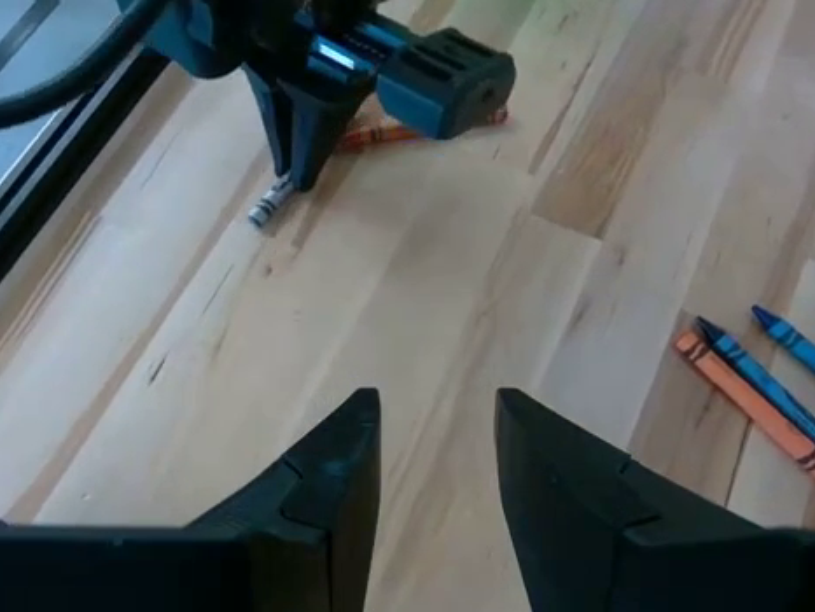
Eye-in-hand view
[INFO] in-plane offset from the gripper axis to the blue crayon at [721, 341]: Right: 13.5 cm, then down: 3.9 cm.
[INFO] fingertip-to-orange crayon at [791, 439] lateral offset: Right: 15.6 cm.
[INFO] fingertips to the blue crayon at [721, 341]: 19.5 cm.
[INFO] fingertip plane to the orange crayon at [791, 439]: 10.7 cm.
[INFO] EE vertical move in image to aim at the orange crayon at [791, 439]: Down.
